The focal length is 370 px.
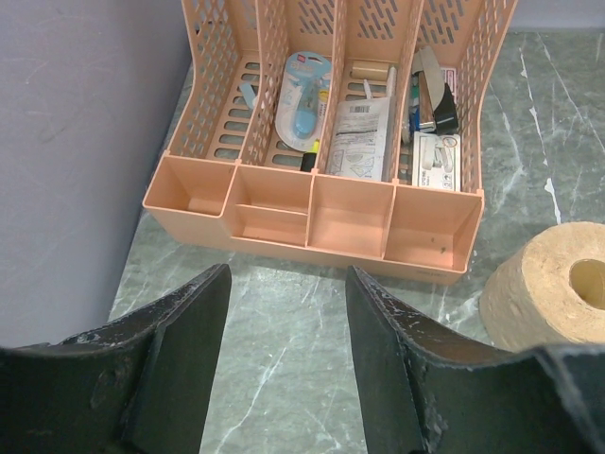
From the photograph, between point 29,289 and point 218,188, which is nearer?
point 29,289

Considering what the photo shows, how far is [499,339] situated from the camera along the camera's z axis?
356 mm

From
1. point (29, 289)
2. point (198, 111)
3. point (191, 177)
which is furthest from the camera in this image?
point (198, 111)

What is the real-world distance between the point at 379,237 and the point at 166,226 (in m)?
0.23

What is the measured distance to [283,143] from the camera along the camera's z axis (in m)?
0.48

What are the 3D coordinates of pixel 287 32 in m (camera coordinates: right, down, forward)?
(-0.019, -0.273, 0.509)

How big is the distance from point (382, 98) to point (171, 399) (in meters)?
0.48

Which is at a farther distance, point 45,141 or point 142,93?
point 142,93

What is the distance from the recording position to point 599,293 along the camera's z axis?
30.7 cm

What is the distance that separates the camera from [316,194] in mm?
389

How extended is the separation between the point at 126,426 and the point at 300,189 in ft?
1.11

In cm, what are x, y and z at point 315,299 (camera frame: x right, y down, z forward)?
(1.5, 7.6, 40.3)

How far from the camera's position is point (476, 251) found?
41.6 cm

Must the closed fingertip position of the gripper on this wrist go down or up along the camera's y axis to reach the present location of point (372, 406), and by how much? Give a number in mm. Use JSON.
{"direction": "down", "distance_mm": 22}

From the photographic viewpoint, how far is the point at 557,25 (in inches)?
22.33

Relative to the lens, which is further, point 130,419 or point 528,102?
point 528,102

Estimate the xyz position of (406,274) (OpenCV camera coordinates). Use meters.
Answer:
(0.111, 0.048, 0.393)

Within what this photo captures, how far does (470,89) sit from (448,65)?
101 mm

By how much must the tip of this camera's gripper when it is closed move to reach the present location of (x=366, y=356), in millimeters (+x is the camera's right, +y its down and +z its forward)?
(15, 13, -58)

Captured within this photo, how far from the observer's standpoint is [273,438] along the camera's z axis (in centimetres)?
34.8

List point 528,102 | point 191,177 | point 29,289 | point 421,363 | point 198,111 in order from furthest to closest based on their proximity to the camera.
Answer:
point 528,102 > point 198,111 > point 191,177 > point 29,289 > point 421,363

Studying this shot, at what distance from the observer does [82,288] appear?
39.0 centimetres

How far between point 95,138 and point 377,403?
1.368 ft

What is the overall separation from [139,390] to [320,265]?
0.36 meters

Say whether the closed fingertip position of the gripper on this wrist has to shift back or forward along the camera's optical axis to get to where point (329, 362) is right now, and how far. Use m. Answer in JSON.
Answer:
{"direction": "forward", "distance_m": 0.225}

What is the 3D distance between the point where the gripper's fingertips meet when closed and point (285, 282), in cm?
26.8

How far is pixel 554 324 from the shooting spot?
0.905 feet
